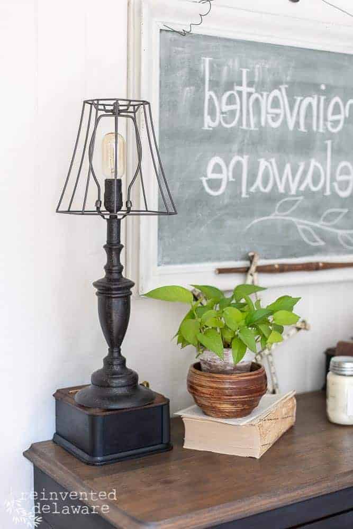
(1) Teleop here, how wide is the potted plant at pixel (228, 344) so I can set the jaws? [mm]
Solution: 217 millimetres.
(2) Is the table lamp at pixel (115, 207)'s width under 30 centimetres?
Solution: Yes.
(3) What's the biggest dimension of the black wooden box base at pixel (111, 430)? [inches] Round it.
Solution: 7 inches.
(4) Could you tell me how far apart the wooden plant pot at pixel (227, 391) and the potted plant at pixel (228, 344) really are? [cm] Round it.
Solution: 10 centimetres.
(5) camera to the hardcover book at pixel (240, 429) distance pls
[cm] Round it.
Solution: 187 centimetres.
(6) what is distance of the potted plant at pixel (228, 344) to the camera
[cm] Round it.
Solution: 193 centimetres.
